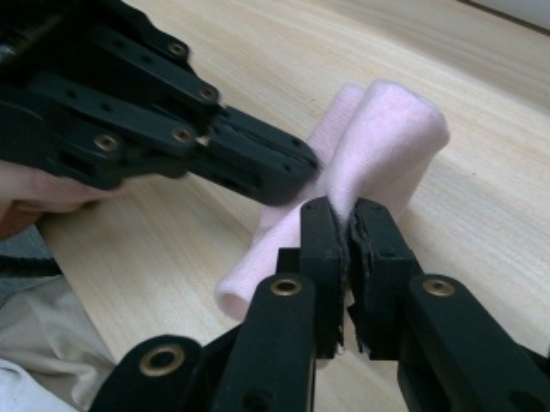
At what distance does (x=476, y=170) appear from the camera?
154 mm

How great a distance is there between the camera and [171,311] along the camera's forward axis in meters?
0.170

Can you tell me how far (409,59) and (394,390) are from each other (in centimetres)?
16.0

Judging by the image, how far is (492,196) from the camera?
14.7 cm

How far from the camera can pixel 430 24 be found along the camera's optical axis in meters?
0.199

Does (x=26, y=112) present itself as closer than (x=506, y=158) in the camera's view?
Yes

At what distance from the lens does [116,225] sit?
0.201 metres

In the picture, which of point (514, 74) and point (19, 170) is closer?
point (19, 170)

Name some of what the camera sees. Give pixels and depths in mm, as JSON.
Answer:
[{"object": "cloth", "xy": [375, 136], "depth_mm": 87}]

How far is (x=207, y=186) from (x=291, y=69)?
0.085 metres

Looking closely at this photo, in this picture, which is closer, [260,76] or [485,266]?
[485,266]

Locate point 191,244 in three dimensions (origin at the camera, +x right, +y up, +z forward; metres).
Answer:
(-0.039, -0.018, 0.182)

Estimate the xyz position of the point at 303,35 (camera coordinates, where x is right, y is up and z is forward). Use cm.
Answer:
(1.8, 10.4, 22.6)

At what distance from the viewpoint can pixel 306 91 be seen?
205mm

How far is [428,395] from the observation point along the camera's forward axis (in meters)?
0.059

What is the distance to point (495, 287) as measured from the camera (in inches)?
5.21

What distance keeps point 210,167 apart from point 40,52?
0.061 meters

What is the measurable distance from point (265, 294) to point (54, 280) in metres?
0.223
